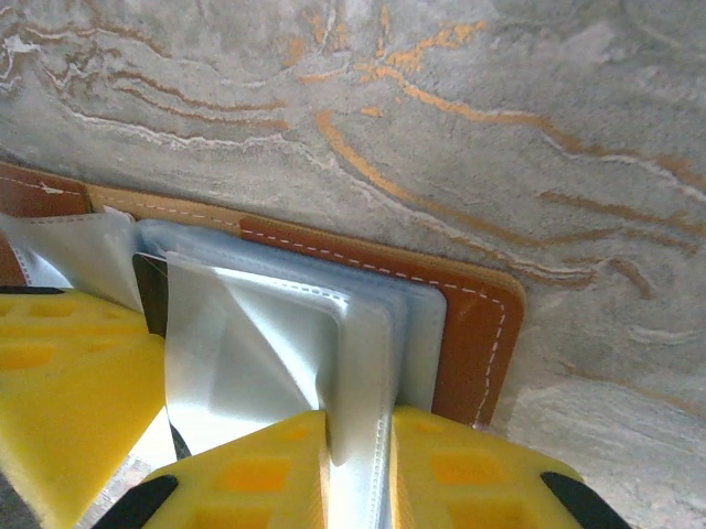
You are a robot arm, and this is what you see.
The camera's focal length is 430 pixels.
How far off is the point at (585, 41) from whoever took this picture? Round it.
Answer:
5 centimeters
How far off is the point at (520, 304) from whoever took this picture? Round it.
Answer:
7 centimeters
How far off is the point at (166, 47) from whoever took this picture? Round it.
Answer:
8 centimeters
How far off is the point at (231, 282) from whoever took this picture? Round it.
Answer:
9 centimeters
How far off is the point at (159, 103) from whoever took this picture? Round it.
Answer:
9 centimeters
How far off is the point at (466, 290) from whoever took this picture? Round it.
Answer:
8 centimeters
